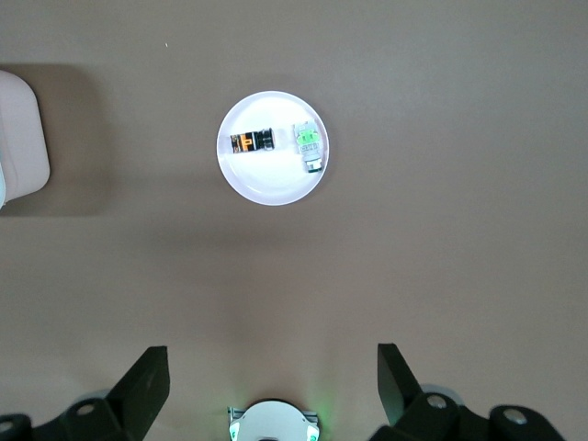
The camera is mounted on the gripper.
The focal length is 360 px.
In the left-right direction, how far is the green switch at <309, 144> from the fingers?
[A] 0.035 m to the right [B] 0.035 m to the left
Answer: [A] 0.035 m to the right
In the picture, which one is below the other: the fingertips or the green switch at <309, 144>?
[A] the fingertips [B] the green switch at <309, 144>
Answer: [A] the fingertips
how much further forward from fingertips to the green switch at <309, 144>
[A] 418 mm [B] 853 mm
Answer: [A] 418 mm
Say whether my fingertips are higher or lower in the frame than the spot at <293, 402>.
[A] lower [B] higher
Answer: [B] higher
